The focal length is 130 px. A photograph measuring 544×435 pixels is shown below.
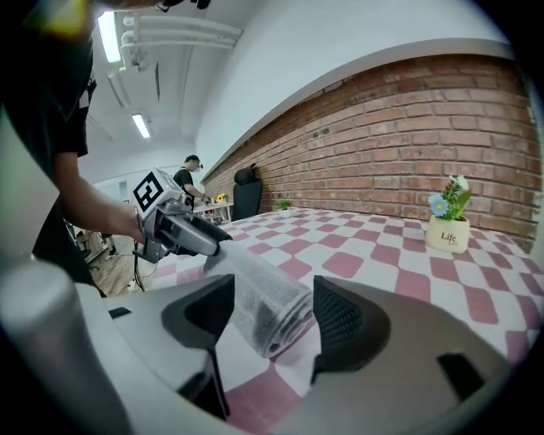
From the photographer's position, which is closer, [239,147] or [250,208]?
[250,208]

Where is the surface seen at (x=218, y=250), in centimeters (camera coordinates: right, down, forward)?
(-8.6, 5.6, 19.1)

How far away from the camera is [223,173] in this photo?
6.825 ft

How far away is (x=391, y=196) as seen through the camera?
43.8 centimetres

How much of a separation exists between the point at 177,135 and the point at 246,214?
4480 millimetres

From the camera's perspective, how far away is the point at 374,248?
0.267 m

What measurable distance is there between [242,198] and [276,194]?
38.0 centimetres

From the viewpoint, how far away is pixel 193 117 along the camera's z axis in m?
2.653

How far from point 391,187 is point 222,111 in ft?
6.325

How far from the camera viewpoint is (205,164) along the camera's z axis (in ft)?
8.757

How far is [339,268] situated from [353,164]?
0.544 metres

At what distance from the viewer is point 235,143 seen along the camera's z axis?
121.8 centimetres

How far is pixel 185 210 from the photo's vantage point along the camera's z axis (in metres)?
0.227

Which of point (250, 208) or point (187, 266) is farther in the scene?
point (250, 208)

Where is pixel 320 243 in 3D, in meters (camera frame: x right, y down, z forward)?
(0.134, 0.080, 0.346)

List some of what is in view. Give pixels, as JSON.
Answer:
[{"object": "brick wall", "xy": [409, 144]}]

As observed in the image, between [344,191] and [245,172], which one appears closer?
[344,191]

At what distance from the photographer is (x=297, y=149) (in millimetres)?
790
